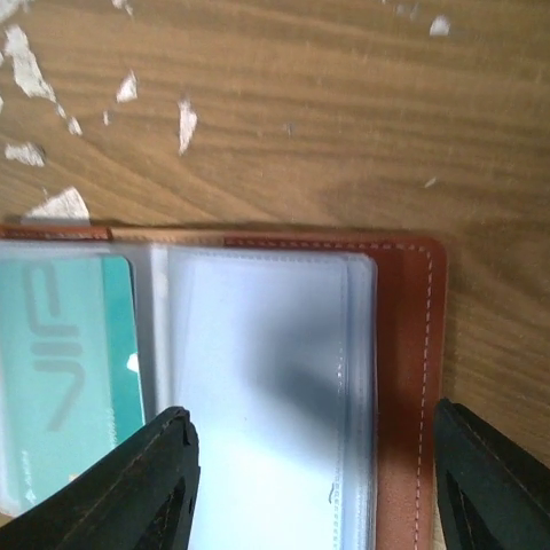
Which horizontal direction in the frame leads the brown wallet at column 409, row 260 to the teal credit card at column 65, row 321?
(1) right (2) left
(2)
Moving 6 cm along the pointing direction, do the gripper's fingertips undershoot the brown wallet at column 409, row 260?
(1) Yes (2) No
(2)
